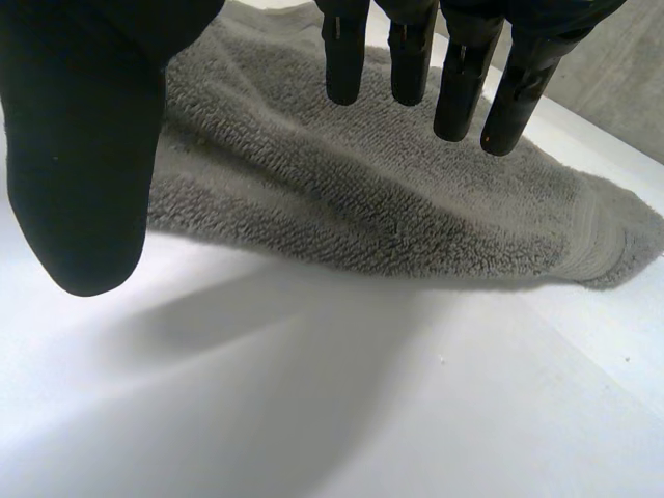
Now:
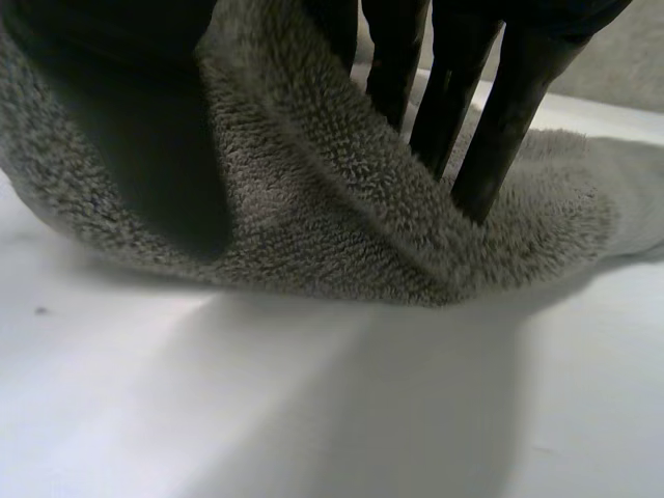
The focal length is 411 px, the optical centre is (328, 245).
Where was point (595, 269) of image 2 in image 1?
[531, 275]
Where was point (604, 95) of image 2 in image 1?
[634, 138]
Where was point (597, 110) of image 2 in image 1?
[621, 150]
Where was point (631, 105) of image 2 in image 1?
[654, 155]
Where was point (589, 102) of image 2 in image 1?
[619, 140]
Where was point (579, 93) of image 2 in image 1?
[613, 129]
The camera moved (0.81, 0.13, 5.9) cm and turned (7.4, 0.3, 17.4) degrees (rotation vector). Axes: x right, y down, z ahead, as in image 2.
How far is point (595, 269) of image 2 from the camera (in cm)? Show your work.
Match in image 1: (531, 275)
Lens distortion: small
With the camera's turn undone = (531, 275) rotated by (-7.4, -0.3, -17.4) degrees = (538, 265)
Parallax in x = 538 - 595 = -57 px
Pixels from centre = 538 - 328 = 210 px
Depth = (focal length * move right - pixels from centre * move ahead) / parallax = (411 * 0.81 - 210 * 5.9) / (-57) = (332.91 - 1239) / (-57) = -906.09 / (-57) = 15.9 cm
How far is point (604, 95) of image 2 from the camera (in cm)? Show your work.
Match in image 1: (634, 138)
Lens distortion: small
With the camera's turn undone = (634, 138) rotated by (-7.4, -0.3, -17.4) degrees = (583, 111)
Parallax in x = 583 - 604 = -21 px
Pixels from centre = 583 - 328 = 255 px
Depth = (focal length * move right - pixels from centre * move ahead) / parallax = (411 * 0.81 - 255 * 5.9) / (-21) = (332.91 - 1504.5) / (-21) = -1171.59 / (-21) = 55.8 cm
